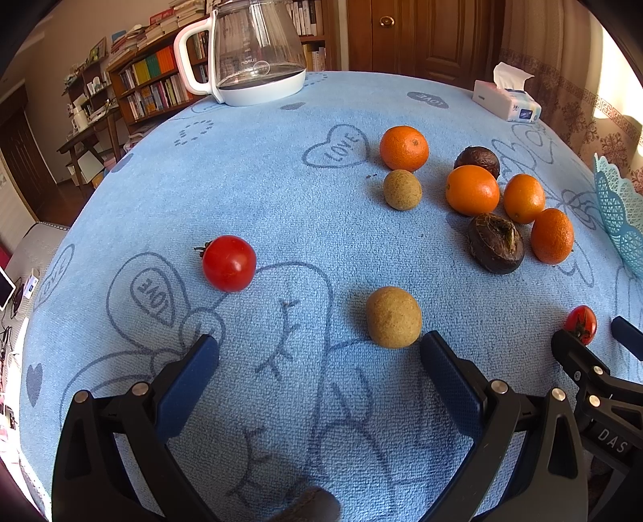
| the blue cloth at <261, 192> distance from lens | 17 cm |
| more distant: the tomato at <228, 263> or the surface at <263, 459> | the tomato at <228, 263> |
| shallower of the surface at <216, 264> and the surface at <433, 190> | the surface at <216, 264> |
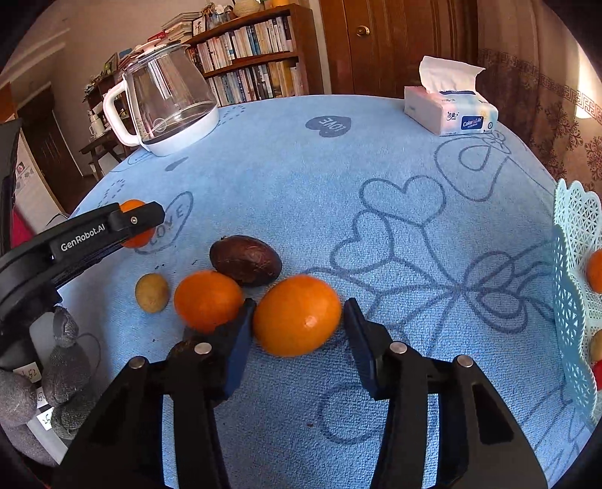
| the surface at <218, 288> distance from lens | 12 cm |
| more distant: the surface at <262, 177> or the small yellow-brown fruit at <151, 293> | the surface at <262, 177> |
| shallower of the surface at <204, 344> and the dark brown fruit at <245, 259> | the surface at <204, 344> |
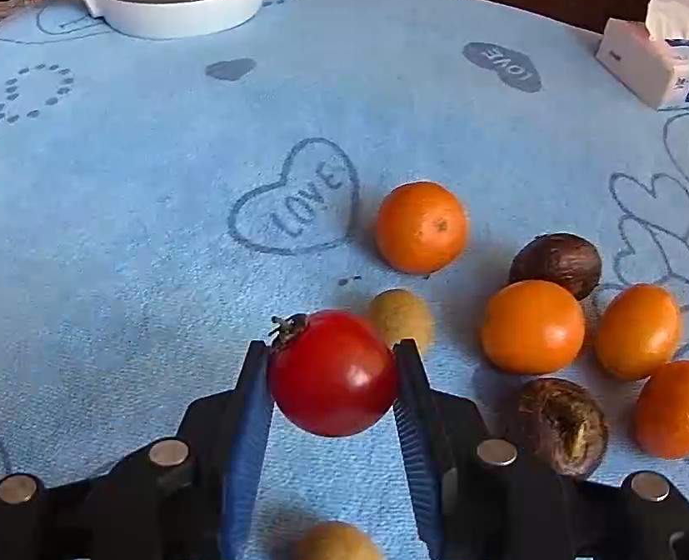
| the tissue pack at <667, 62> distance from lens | 34 cm |
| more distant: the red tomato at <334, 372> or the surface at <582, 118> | the surface at <582, 118> |
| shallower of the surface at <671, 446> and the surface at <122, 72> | the surface at <671, 446> |
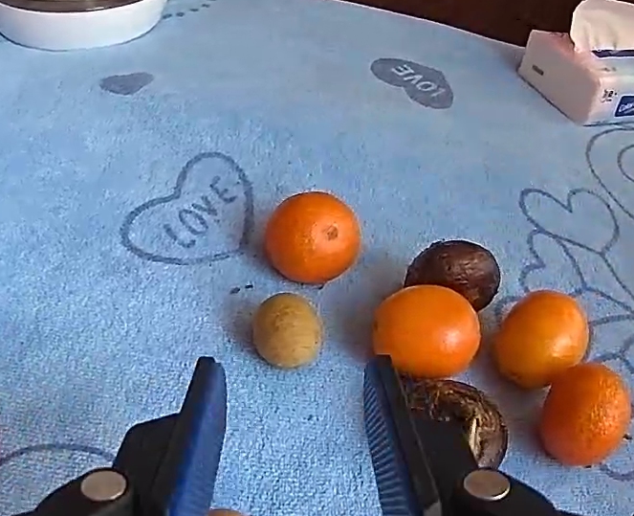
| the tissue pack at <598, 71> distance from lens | 43 cm |
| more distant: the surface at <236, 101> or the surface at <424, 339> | the surface at <236, 101> |
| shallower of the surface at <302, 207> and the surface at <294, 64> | the surface at <302, 207> |
